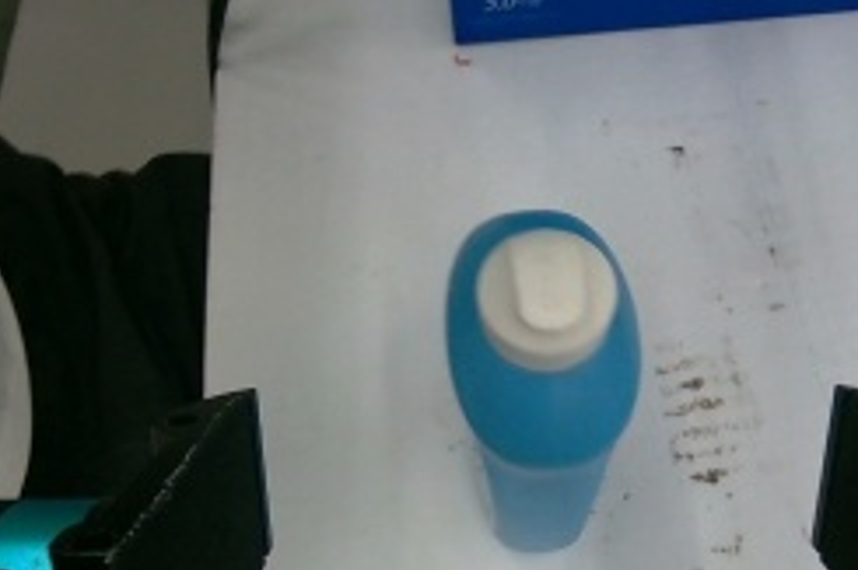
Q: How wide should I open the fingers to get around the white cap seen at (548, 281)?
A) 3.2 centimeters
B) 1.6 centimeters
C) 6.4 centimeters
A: A)
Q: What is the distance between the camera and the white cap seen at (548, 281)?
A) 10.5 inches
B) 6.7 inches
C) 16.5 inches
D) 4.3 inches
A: B)
